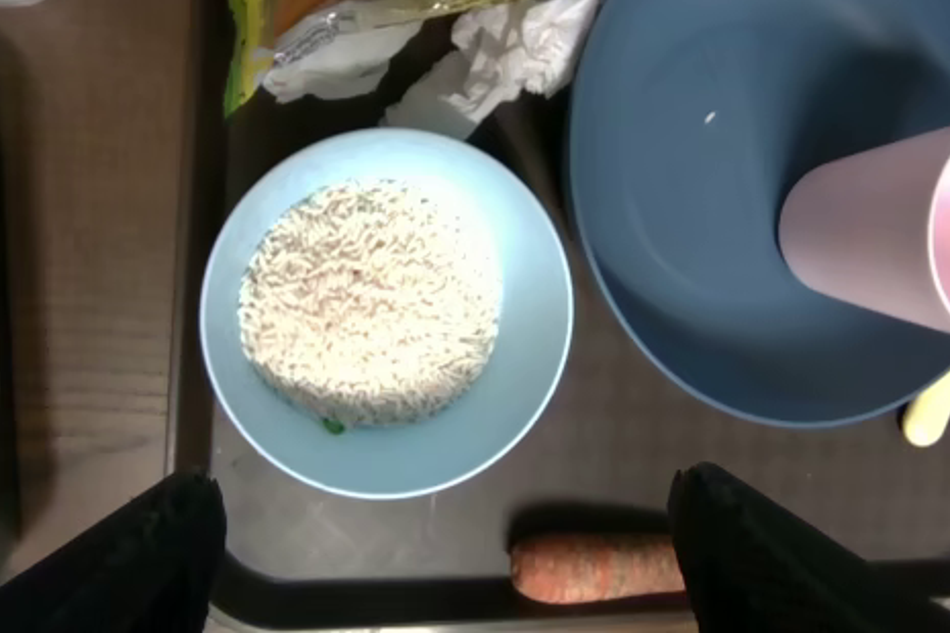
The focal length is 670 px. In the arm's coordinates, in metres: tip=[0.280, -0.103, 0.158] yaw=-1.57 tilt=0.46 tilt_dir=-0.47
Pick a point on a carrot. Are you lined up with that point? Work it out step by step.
Carrot: pixel (575, 568)
Where the gripper would land: (349, 338)
Error right in the picture ≈ 0.089 m
Error up in the picture ≈ -0.093 m
Picture right, in the arm's axes = (cos(yaw), sin(yaw)) = (cos(-1.57), sin(-1.57)) = (0.001, -1.000)
Picture up, in the arm's axes = (-sin(yaw), cos(yaw)) = (1.000, 0.001)
Move = error right × picture right + error up × picture up = 0.089 × (0.001, -1.000) + (-0.093) × (1.000, 0.001) = (-0.093, -0.089) m
New position = tip + move = (0.280, -0.103) + (-0.093, -0.089) = (0.187, -0.192) m
Length of the move = √((-0.093)² + (-0.089)²) = 0.129 m
Lined up (within 0.02 m)? 0.129 ≥ 0.02, so no
